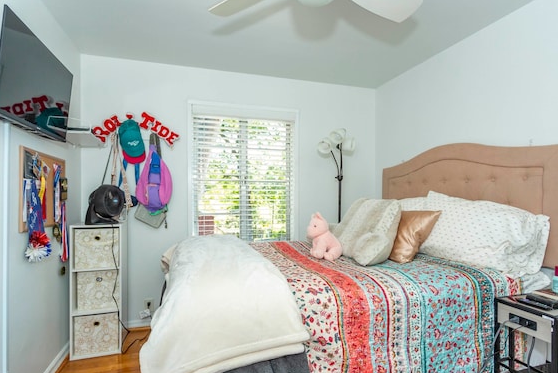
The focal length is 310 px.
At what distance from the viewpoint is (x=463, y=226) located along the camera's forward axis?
6.24 ft

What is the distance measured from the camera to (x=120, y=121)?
9.49 feet

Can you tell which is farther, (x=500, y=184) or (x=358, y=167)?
(x=358, y=167)

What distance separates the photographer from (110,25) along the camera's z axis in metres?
2.35

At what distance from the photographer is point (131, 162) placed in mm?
2874

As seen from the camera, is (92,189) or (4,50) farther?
(92,189)

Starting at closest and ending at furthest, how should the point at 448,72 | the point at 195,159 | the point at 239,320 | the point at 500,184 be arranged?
1. the point at 239,320
2. the point at 500,184
3. the point at 448,72
4. the point at 195,159

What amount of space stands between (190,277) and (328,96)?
2774mm

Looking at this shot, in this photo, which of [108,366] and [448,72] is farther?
[448,72]

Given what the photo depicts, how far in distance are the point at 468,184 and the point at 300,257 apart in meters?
1.37

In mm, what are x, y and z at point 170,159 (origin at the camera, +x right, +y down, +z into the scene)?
(-1038, -255, 3010)

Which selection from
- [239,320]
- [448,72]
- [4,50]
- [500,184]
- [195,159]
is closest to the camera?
[239,320]

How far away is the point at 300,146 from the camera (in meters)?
3.39

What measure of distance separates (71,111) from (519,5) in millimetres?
3353

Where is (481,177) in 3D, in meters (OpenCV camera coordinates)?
(1.45, -0.06, 2.17)

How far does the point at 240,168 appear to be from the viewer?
3242 mm

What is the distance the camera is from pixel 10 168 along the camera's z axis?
5.37 ft

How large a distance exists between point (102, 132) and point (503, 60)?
3.22 m

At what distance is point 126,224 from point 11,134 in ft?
4.35

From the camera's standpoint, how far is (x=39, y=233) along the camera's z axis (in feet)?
6.08

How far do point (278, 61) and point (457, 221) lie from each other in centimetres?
204

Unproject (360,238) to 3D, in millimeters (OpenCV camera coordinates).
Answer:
(536, 343, 2007)

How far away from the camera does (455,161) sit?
2411mm
